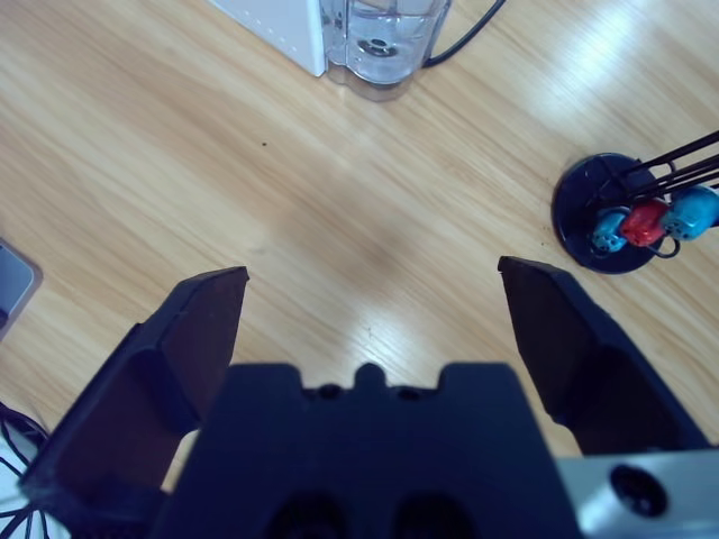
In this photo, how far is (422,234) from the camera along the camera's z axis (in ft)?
0.966

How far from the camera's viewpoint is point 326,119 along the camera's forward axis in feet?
0.953

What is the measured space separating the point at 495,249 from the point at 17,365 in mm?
417

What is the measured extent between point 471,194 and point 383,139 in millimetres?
92

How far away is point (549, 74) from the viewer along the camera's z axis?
0.307 meters

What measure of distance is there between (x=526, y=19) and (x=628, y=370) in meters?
0.370

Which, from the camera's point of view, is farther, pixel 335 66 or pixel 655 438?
pixel 335 66

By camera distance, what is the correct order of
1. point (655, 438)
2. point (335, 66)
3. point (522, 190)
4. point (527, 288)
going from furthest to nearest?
point (522, 190) > point (335, 66) > point (527, 288) > point (655, 438)

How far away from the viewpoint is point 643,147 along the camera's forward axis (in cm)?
31.3

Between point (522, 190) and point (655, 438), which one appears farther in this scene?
point (522, 190)

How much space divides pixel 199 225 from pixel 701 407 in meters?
0.492

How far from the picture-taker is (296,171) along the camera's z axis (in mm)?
287

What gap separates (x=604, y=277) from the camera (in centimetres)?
30.6

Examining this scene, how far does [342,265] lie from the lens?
11.34 inches

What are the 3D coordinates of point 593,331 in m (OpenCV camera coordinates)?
(0.050, 0.010, 0.074)

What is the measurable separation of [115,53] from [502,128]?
1.130 ft

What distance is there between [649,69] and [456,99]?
20.2 cm

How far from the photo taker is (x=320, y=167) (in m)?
0.289

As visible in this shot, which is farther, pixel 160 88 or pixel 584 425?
pixel 160 88

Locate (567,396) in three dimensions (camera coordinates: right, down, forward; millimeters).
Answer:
(49, 28, 83)

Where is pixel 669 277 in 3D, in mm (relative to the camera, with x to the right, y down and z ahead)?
(284, -7, 311)

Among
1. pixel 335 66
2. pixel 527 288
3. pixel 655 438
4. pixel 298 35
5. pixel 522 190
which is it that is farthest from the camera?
pixel 522 190

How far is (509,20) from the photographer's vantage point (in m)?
0.306
